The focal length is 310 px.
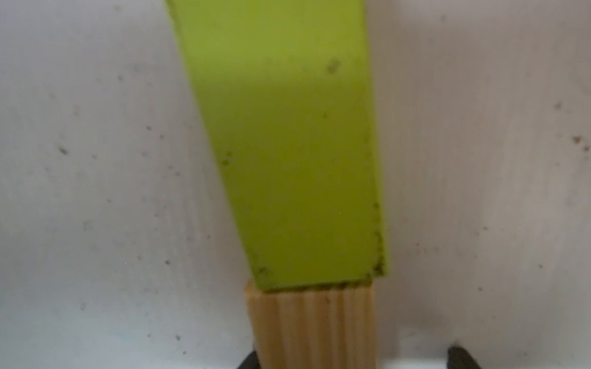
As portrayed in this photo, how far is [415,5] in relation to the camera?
0.058 meters

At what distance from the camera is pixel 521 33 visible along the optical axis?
5.6 centimetres

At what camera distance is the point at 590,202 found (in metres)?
0.065

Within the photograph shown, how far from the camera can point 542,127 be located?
62 millimetres

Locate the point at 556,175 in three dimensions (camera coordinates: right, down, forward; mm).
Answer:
(63, -2, 65)

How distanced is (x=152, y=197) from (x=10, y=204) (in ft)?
0.111

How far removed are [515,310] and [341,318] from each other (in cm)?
5.7

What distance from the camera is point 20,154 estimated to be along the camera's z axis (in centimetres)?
8.3

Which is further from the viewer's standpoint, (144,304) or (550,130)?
(144,304)

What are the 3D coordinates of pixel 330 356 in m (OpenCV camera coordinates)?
(0.009, 0.039, 0.073)

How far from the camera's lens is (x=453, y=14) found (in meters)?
0.057

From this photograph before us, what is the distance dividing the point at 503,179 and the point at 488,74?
0.94 inches

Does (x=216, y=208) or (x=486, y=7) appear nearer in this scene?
(x=486, y=7)

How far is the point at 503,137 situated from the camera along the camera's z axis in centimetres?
6.4

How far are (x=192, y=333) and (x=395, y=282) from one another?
0.062 metres

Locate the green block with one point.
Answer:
[284, 114]

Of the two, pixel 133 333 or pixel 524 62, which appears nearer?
pixel 524 62

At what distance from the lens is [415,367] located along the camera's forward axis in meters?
0.094
